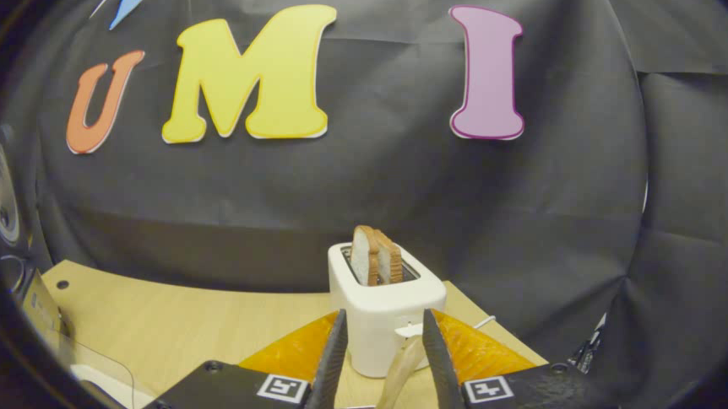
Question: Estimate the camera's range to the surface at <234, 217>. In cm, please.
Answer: 48.6

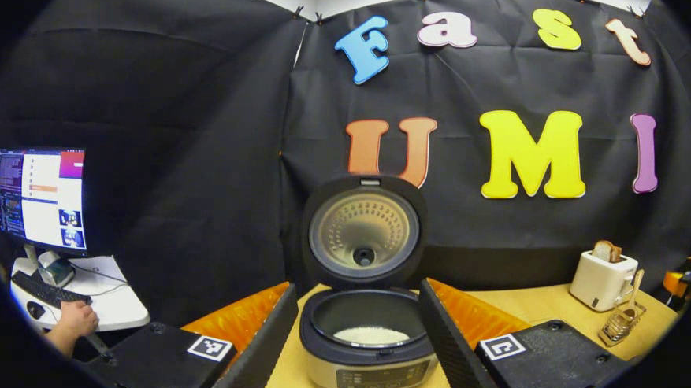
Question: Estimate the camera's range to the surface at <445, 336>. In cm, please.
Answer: 8.8

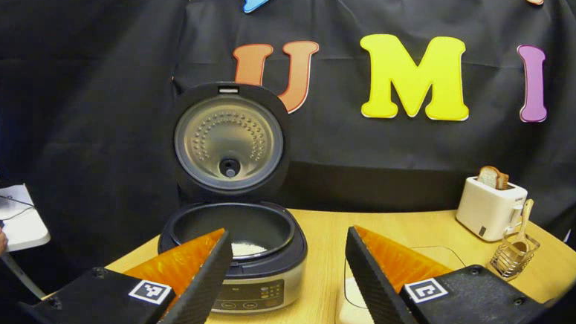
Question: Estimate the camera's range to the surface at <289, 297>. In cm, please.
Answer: 27.0

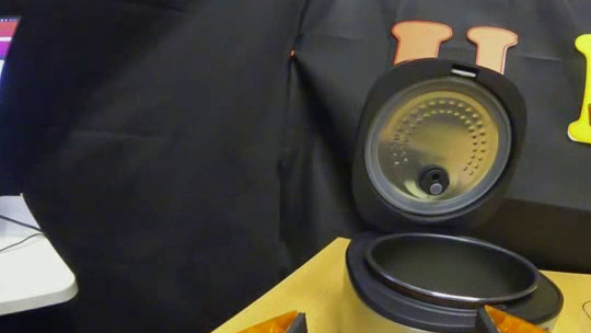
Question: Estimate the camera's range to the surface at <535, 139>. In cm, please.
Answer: 58.1

